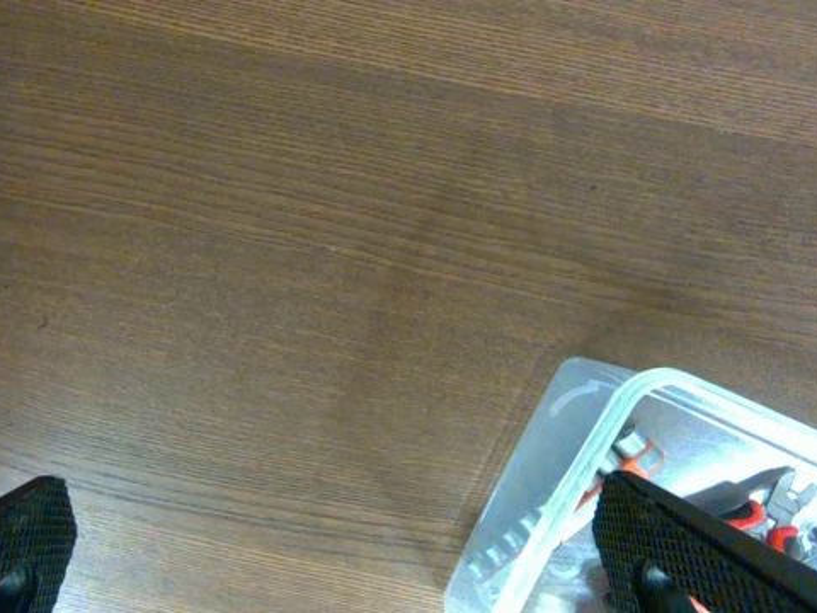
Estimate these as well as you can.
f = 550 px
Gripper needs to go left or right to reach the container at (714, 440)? Compared with the jaws, the container at (714, 440) is off to the right.
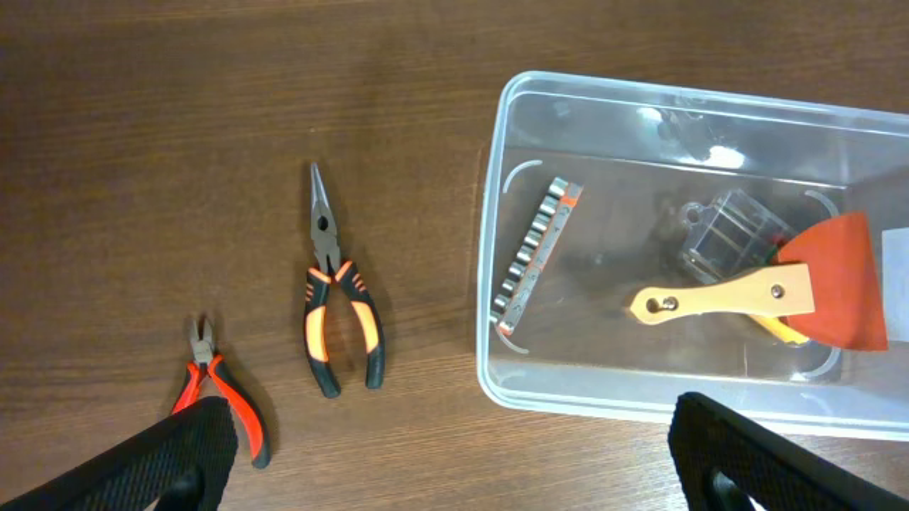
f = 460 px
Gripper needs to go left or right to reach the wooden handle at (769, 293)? Compared with the jaws, the wooden handle at (769, 293) is off to the right.
